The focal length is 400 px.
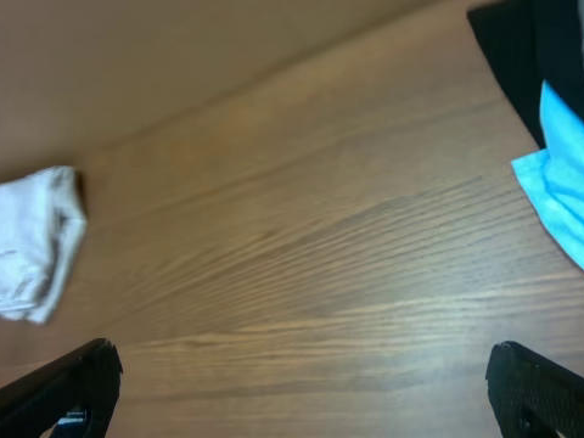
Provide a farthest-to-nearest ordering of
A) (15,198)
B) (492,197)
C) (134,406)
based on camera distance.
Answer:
(15,198)
(134,406)
(492,197)

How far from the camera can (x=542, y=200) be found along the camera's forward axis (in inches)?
15.49

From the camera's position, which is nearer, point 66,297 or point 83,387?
point 83,387

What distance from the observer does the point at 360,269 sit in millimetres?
469

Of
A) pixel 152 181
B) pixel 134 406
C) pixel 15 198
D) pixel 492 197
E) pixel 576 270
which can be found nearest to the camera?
pixel 576 270

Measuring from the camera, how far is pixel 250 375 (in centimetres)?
49.8

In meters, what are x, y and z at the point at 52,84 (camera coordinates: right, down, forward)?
(-0.349, -0.197, 0.582)

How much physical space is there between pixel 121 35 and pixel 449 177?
452 millimetres

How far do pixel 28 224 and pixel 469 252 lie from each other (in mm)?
714

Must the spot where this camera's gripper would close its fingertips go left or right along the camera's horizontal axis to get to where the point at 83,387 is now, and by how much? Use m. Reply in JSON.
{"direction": "left", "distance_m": 0.045}

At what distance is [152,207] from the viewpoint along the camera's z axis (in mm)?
659

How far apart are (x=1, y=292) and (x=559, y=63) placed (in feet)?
2.988

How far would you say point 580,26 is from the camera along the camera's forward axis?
1.307 feet

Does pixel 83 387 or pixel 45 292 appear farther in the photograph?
pixel 45 292

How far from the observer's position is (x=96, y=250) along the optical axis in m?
0.694

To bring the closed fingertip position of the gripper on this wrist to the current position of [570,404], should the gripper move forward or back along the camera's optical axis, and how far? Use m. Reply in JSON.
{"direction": "back", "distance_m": 0.029}

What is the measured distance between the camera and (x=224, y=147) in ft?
2.036

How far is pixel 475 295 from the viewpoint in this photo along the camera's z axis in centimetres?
40.4

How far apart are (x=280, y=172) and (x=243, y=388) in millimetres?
289

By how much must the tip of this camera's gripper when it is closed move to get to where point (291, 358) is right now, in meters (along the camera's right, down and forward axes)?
(-0.003, 0.135, 0.385)

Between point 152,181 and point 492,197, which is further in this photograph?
point 152,181

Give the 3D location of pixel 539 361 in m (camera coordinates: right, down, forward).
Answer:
(0.049, 0.029, 0.077)

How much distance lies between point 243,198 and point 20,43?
345 mm

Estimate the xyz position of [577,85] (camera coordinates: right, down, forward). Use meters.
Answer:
(0.295, -0.138, 0.395)

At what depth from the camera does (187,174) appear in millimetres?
642

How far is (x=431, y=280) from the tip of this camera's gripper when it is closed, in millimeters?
368

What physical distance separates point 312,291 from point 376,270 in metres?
0.085
